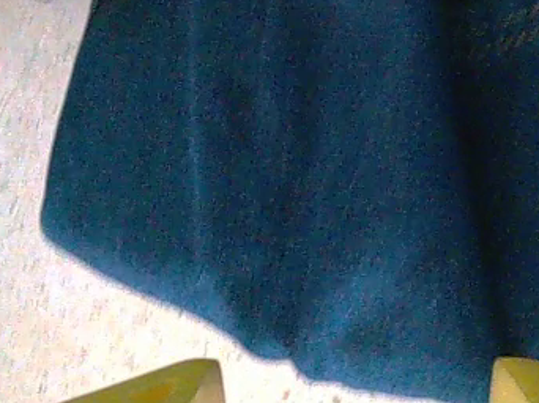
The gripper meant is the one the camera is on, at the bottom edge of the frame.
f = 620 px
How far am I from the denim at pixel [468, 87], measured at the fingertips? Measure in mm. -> about 98 mm
